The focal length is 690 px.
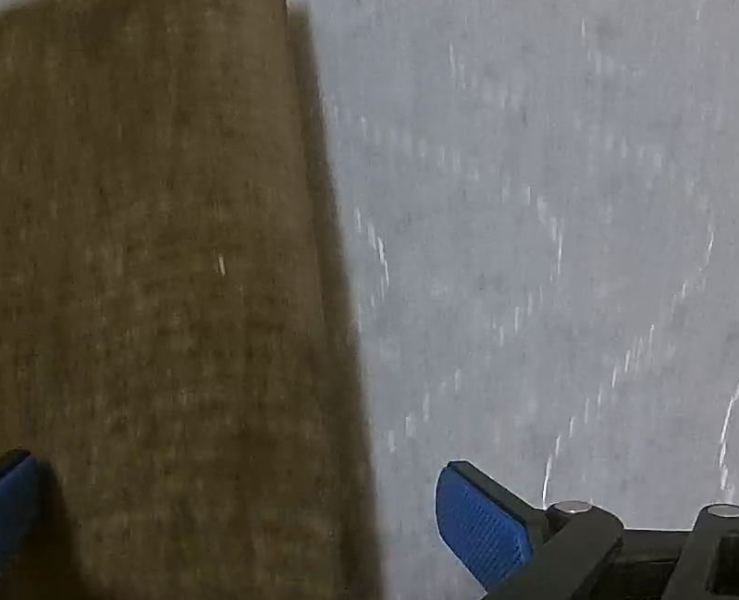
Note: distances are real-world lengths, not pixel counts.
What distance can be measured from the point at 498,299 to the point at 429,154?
0.175 ft

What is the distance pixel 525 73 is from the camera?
228mm

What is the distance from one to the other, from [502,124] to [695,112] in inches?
2.83

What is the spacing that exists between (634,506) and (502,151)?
0.113 meters

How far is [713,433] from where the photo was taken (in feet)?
0.555

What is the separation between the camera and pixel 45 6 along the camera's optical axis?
0.200 metres

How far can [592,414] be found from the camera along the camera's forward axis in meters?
0.175

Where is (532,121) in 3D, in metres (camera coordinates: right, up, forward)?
(0.055, 0.058, 0.218)

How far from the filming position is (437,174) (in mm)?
211

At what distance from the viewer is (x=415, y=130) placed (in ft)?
0.718

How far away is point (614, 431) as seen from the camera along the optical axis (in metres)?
0.173

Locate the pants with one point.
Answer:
[26,276]

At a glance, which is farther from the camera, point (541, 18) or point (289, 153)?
point (541, 18)

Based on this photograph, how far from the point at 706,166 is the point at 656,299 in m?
0.056

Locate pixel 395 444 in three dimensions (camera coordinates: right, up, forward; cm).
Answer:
(0.7, -3.6, 17.4)

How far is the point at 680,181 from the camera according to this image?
0.204 m

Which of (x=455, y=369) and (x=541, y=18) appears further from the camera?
(x=541, y=18)
